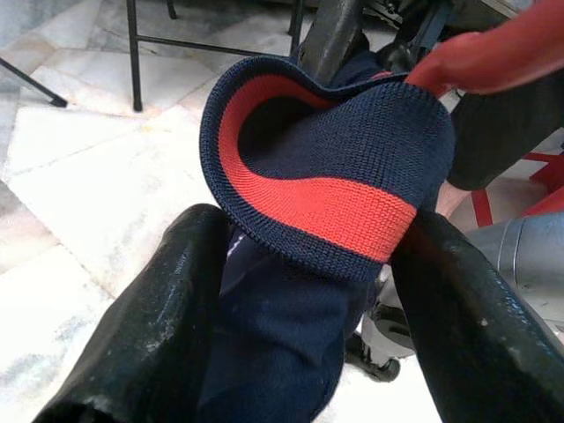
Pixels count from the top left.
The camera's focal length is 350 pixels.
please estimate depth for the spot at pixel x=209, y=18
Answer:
110.8 centimetres
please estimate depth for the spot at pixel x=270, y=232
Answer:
7.5 centimetres
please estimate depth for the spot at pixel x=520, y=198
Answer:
94.5 centimetres
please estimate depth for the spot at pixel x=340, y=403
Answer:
66.3 centimetres
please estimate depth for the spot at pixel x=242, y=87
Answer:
8.6 centimetres
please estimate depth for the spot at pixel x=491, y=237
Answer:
31.3 centimetres
